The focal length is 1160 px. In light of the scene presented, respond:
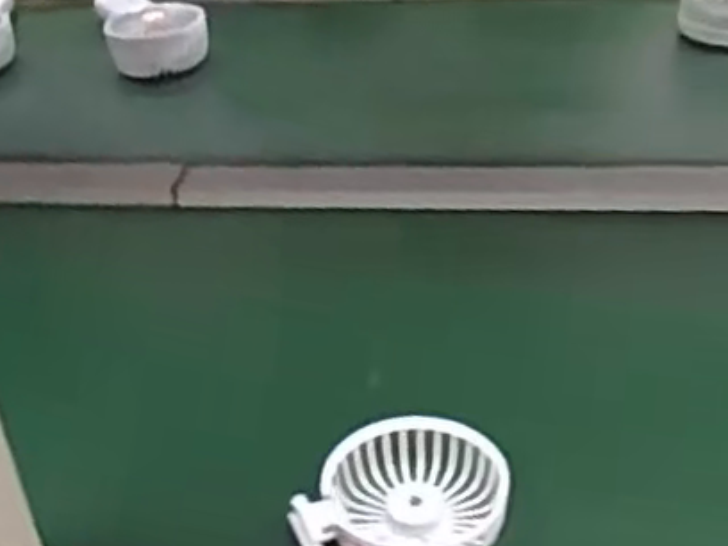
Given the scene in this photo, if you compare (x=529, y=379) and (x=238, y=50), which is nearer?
(x=529, y=379)

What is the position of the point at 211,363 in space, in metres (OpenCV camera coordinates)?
(-0.116, 0.069, 0.876)

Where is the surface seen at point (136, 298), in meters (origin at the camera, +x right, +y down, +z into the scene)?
(-0.167, 0.019, 0.842)

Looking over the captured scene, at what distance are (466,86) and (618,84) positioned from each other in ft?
0.44

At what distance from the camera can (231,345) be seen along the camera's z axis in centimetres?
87.5

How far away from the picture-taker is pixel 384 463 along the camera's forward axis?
58.8 centimetres

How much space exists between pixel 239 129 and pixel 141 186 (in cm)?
24.5

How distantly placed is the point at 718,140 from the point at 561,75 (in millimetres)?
151

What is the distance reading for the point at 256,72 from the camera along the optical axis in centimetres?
106.3

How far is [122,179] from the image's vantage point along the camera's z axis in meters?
0.82

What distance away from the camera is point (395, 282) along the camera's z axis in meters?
0.88

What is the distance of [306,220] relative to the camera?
2.909ft

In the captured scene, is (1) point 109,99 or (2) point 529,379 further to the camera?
(1) point 109,99

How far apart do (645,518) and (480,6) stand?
1.584ft

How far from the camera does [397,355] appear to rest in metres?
0.87

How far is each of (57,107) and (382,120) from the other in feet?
0.97

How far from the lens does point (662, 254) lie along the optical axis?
873mm

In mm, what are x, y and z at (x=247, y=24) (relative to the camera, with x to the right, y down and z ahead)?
(-106, -224, 1061)

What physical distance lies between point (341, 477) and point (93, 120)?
1.829 ft

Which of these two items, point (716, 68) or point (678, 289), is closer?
point (678, 289)

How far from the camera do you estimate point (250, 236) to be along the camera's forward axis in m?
0.87
